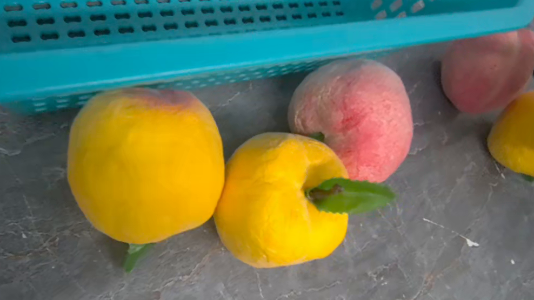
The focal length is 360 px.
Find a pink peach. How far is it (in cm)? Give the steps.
Location: (350, 103)
Endpoints: (309, 74), (407, 153)
Apparent span = sqrt((407 - 309)^2 + (153 - 74)^2) = 126 px
Real span: about 7.5 cm
Depth = focal length * real span / apparent span = 360 * 7.5 / 126 = 21.4 cm
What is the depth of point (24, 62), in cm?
10.8
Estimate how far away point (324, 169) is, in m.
0.20
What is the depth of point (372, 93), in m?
0.21
